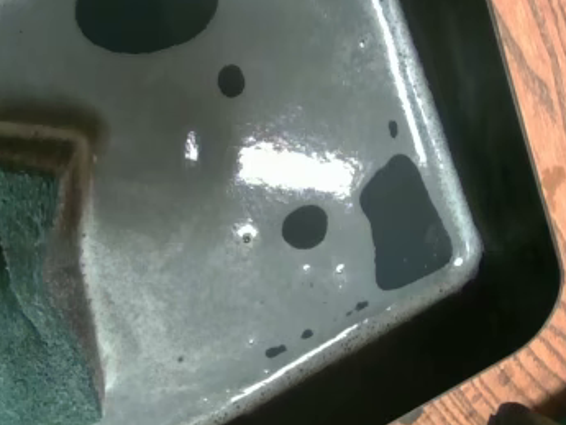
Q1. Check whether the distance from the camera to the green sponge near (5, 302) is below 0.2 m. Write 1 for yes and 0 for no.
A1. 1

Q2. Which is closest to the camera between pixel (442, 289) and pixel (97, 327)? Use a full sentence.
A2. In this photo, of pixel (442, 289) and pixel (97, 327), the one closer to the camera is pixel (97, 327).

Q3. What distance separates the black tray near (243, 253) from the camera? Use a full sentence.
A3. The depth at the black tray near (243, 253) is 0.187 m.

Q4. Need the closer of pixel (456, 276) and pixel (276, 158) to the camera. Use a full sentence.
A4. Comparing pixel (456, 276) and pixel (276, 158), the smaller distance from the camera belongs to pixel (276, 158).

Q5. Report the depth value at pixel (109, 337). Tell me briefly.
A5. Pixel (109, 337) appears at a camera distance of 0.182 m.

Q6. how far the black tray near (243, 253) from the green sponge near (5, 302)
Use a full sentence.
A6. The black tray near (243, 253) and the green sponge near (5, 302) are 0.079 m apart.

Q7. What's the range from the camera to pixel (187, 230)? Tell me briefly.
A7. The range from the camera to pixel (187, 230) is 0.178 m.

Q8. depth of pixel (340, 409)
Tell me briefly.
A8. The distance from the camera to pixel (340, 409) is 0.194 m.

